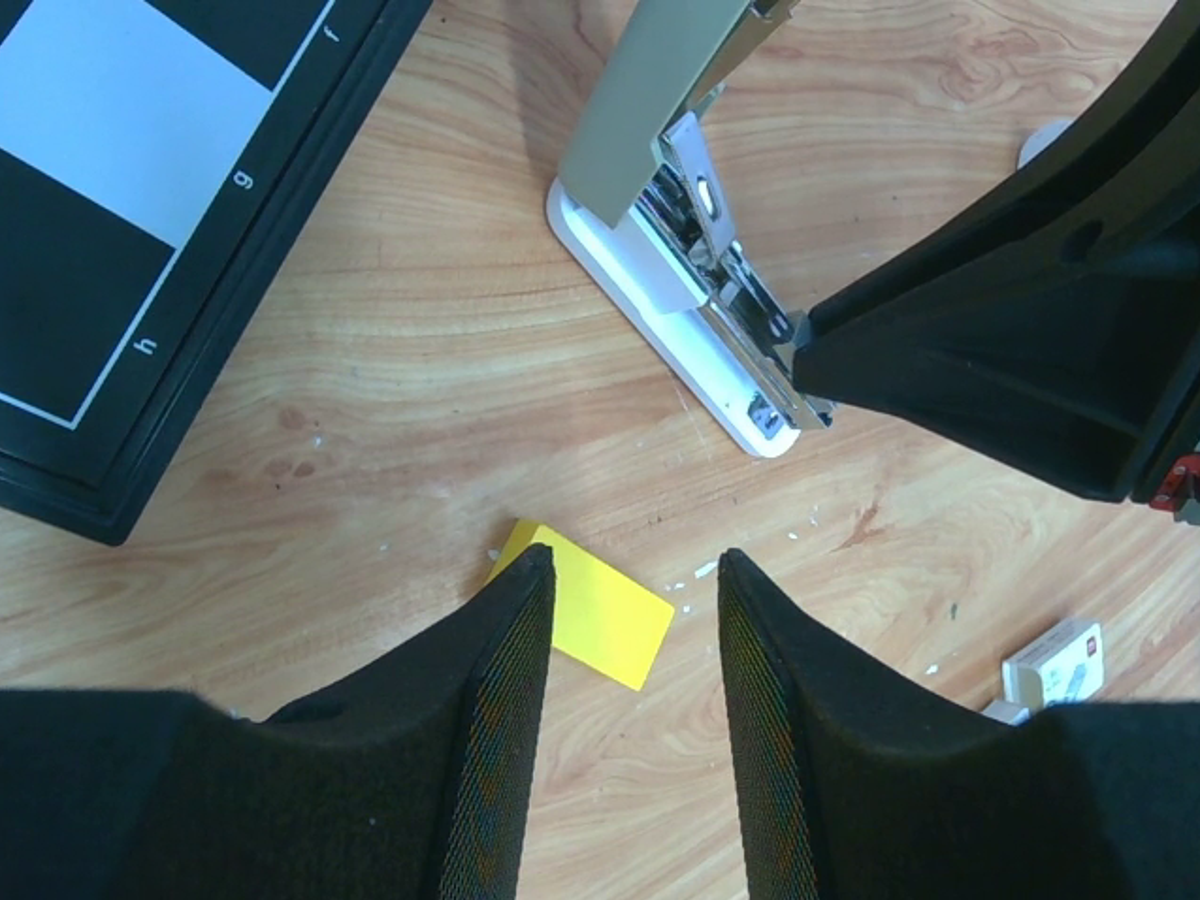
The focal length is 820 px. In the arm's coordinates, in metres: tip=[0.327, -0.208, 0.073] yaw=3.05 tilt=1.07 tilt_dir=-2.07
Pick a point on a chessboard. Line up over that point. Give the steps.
Chessboard: at (85, 145)
Going straight down, the gripper lands at: (480, 546)
Gap right in the image ~ -0.087 m
Gap up in the image ~ 0.068 m
Image right, in the arm's axes = (cos(yaw), sin(yaw)) = (cos(3.05), sin(3.05)) = (-0.996, 0.091)
Image up, in the arm's axes = (-sin(yaw), cos(yaw)) = (-0.091, -0.996)
Move = gap right * image right + gap up * image up = -0.087 * (-0.996, 0.091) + 0.068 * (-0.091, -0.996) = (0.080, -0.076) m
Goal = tip + move = (0.327, -0.208) + (0.080, -0.076) = (0.407, -0.284) m
Length of the move = sqrt(0.080**2 + (-0.076)**2) = 0.110 m
Lined up to begin with (within 0.02 m)? 0.110 >= 0.02, so no
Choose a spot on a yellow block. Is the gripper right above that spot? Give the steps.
Yellow block: at (613, 616)
Going straight down, the gripper lands at: (480, 546)
Gap right in the image ~ 0.033 m
Gap up in the image ~ -0.018 m
Image right, in the arm's axes = (cos(yaw), sin(yaw)) = (cos(3.05), sin(3.05)) = (-0.996, 0.091)
Image up, in the arm's axes = (-sin(yaw), cos(yaw)) = (-0.091, -0.996)
Move = gap right * image right + gap up * image up = 0.033 * (-0.996, 0.091) + (-0.018) * (-0.091, -0.996) = (-0.031, 0.021) m
Goal = tip + move = (0.327, -0.208) + (-0.031, 0.021) = (0.296, -0.187) m
Length of the move = sqrt((-0.031)**2 + 0.021**2) = 0.037 m
Lined up (within 0.02 m)? 0.037 >= 0.02, so no
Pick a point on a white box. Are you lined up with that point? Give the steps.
White box: at (1052, 673)
Going straight down, the gripper lands at: (480, 546)
Gap right in the image ~ 0.252 m
Gap up in the image ~ -0.053 m
Image right, in the arm's axes = (cos(yaw), sin(yaw)) = (cos(3.05), sin(3.05)) = (-0.996, 0.091)
Image up, in the arm's axes = (-sin(yaw), cos(yaw)) = (-0.091, -0.996)
Move = gap right * image right + gap up * image up = 0.252 * (-0.996, 0.091) + (-0.053) * (-0.091, -0.996) = (-0.246, 0.076) m
Goal = tip + move = (0.327, -0.208) + (-0.246, 0.076) = (0.081, -0.132) m
Length of the move = sqrt((-0.246)**2 + 0.076**2) = 0.257 m
Lined up (within 0.02 m)? 0.257 >= 0.02, so no
